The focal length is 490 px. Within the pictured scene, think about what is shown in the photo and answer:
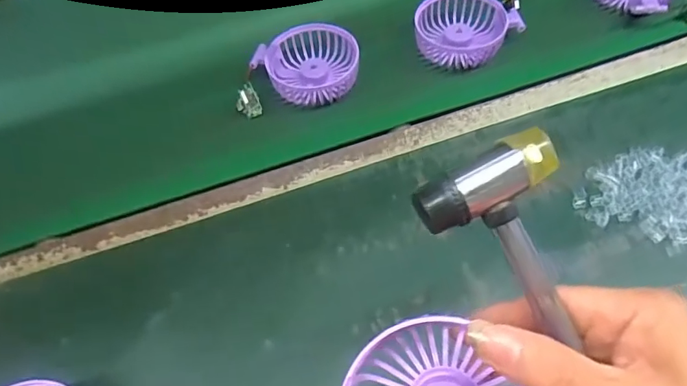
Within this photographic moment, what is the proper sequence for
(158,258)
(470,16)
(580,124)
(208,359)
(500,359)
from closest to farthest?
(500,359) < (208,359) < (158,258) < (580,124) < (470,16)

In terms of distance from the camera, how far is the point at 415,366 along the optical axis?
0.777 feet

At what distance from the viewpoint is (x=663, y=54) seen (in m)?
0.47

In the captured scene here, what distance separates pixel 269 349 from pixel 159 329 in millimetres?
83

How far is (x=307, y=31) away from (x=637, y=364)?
0.41 m

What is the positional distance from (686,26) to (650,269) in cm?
29.3

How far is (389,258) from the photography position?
1.211 ft

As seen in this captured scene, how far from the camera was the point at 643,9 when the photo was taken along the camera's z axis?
0.48 meters

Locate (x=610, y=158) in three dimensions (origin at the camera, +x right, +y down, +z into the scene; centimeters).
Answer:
(21.8, -2.8, 40.3)

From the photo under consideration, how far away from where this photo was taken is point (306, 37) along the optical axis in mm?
492

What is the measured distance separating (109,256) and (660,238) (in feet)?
1.37

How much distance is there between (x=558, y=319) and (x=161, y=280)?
0.28 metres

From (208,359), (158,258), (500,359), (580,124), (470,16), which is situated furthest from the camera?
(470,16)

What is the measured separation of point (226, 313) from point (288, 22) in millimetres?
681

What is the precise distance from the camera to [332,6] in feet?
3.21

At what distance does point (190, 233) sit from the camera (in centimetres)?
39.8

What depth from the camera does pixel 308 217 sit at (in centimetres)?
40.2

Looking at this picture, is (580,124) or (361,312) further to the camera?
(580,124)

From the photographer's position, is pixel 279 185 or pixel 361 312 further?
pixel 279 185

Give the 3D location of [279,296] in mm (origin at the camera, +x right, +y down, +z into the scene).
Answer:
(-47, 77, 362)

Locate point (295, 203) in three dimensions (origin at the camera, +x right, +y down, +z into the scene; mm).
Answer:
(-40, 9, 412)

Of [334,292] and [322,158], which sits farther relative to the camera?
[322,158]

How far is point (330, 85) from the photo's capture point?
0.47 metres
